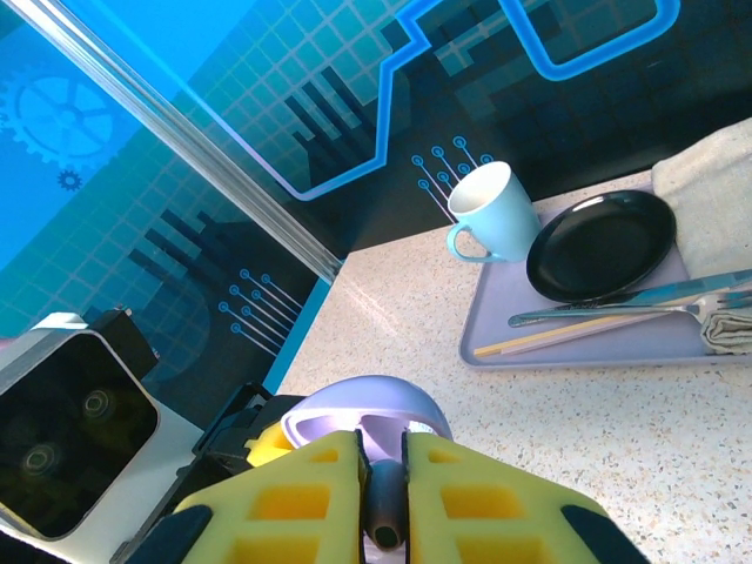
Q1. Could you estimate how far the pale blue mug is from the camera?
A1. 0.498 m

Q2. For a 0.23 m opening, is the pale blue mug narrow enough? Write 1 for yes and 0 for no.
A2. 1

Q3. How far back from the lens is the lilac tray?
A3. 0.383 m

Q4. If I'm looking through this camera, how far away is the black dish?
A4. 0.478 m

